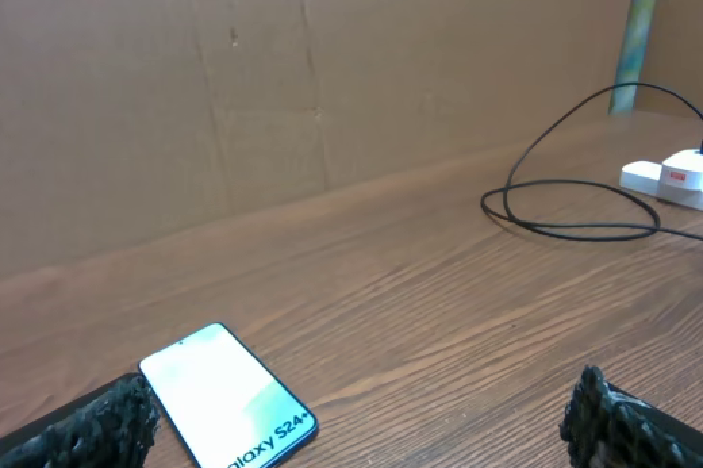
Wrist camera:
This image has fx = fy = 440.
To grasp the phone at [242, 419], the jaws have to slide left.
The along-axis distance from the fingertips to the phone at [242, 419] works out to 5.4 in.
